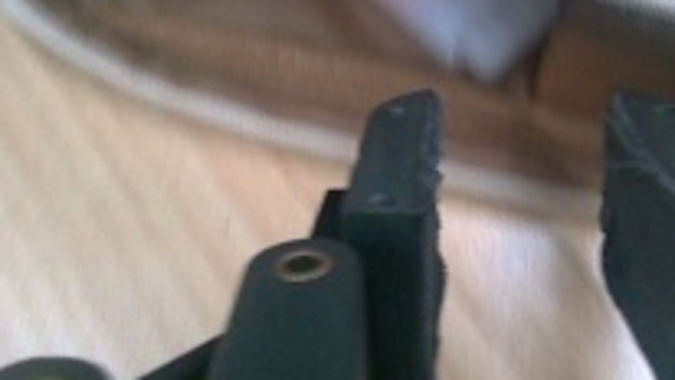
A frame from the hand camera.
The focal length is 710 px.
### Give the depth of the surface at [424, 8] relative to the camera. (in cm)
14.3 centimeters

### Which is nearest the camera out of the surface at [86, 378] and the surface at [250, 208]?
the surface at [86, 378]

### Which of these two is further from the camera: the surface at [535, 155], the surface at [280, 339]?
the surface at [535, 155]

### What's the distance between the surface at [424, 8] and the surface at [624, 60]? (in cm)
4.2 centimeters

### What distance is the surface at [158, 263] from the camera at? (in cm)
14.4 centimeters

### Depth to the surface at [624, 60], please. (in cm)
13.0 centimeters

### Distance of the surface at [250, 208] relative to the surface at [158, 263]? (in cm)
1.9 centimeters

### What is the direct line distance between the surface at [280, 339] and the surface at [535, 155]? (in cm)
8.4 centimeters

